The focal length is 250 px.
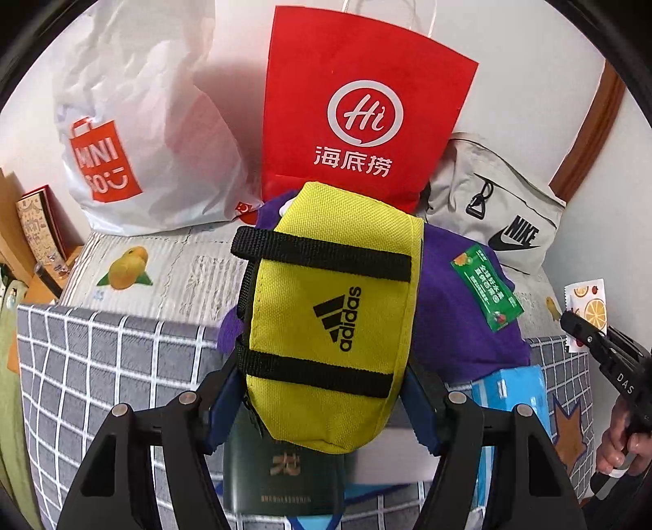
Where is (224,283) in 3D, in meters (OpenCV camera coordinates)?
(-0.106, 0.000, 0.259)

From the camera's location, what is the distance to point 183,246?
0.897 feet

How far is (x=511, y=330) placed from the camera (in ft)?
0.863

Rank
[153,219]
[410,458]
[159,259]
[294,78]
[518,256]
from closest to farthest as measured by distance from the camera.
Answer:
[410,458] < [294,78] < [153,219] < [159,259] < [518,256]

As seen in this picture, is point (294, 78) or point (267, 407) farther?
point (294, 78)

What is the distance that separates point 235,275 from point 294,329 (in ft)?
0.634

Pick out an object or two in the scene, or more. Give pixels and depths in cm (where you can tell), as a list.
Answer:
- dark green booklet (281, 469): 12.2 cm
- grey checked blanket (102, 367)

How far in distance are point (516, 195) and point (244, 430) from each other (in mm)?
463

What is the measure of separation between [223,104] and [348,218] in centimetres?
32.8

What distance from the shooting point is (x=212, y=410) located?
0.069m

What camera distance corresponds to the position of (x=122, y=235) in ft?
0.848

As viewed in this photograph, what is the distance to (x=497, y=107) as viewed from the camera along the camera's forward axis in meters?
0.294

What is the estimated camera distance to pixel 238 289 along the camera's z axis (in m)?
0.256

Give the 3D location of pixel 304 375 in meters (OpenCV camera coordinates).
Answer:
(-0.007, 0.036, 0.093)

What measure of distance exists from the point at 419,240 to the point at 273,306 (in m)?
0.066

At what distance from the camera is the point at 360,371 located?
3.67 inches

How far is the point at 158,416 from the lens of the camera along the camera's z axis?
6.6 centimetres

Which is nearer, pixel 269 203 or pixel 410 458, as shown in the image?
pixel 410 458
